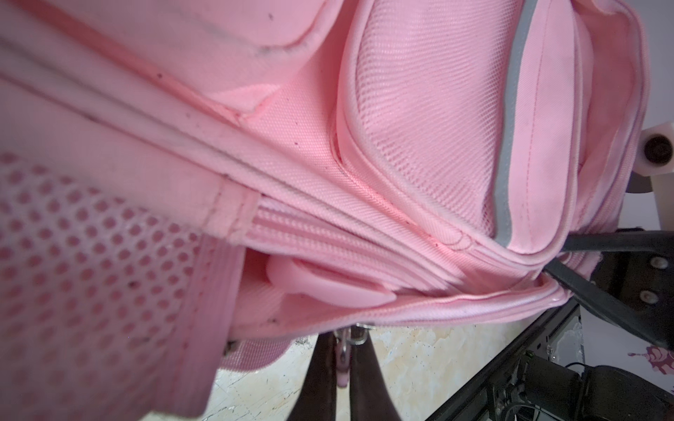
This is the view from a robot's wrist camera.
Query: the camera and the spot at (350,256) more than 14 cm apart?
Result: No
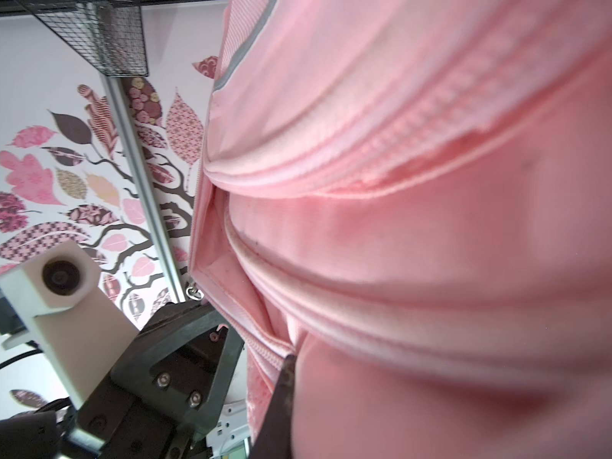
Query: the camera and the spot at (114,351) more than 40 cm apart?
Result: No
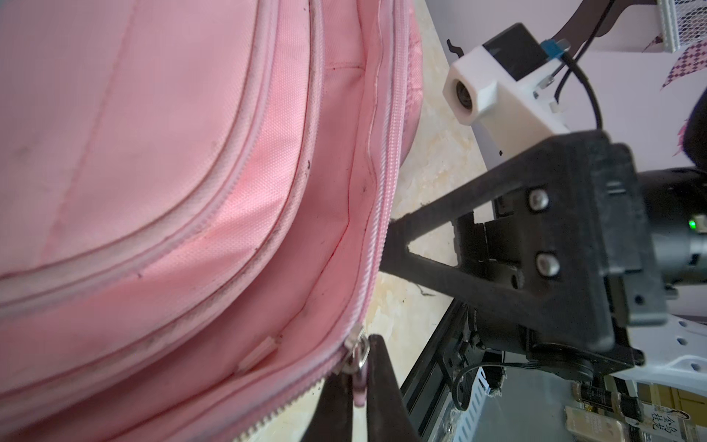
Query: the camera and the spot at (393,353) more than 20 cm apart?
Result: Yes
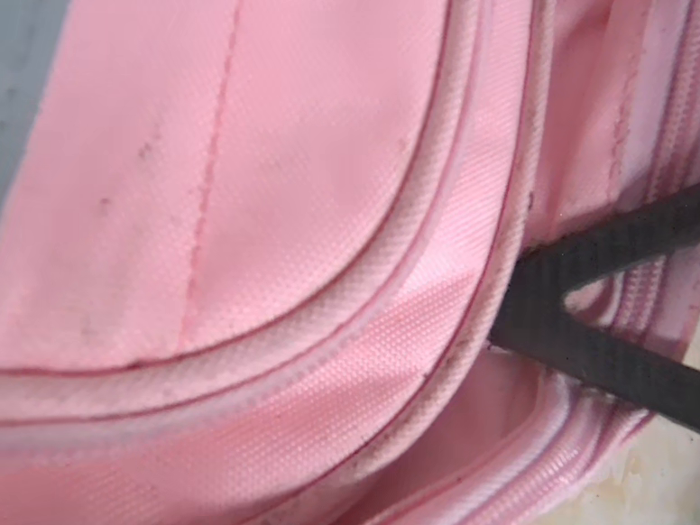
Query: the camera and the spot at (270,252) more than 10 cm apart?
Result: No
